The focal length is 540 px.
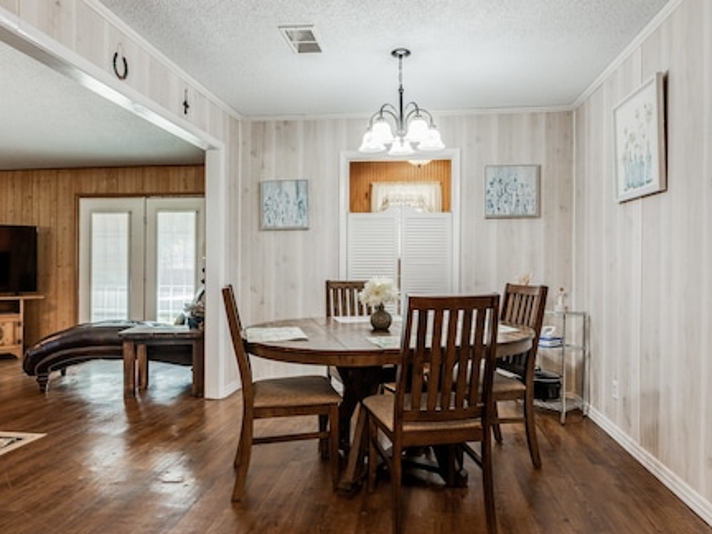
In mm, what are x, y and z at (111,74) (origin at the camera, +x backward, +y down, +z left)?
(-2793, -1012, 1288)

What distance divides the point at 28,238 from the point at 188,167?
213 cm

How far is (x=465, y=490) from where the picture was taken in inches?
105

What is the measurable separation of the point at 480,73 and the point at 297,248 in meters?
2.17

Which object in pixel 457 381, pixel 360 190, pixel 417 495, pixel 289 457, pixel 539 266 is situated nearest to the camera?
pixel 457 381

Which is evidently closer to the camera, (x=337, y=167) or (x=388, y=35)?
(x=388, y=35)

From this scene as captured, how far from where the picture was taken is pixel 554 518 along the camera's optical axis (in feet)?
7.81

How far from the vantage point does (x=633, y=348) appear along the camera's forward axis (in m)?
3.22

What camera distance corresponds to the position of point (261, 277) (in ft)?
16.1

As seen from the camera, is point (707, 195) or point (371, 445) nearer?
point (707, 195)

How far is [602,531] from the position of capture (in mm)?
2263

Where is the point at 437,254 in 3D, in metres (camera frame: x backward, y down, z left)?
(-4.74, -0.11, -0.72)

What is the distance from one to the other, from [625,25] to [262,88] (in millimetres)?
2458

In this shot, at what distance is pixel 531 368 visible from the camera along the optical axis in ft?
9.74

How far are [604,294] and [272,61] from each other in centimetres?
276

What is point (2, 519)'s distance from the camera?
2358 millimetres

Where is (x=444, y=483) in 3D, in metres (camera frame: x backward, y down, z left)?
(-2.74, 1.08, -0.44)

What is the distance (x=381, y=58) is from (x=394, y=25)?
1.62 ft

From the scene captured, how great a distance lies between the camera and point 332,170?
483 centimetres

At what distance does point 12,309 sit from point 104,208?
1611 mm

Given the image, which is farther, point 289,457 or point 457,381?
point 289,457

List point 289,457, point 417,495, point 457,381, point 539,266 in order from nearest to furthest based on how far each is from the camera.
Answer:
point 457,381 → point 417,495 → point 289,457 → point 539,266

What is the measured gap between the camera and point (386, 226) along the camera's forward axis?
4799 millimetres
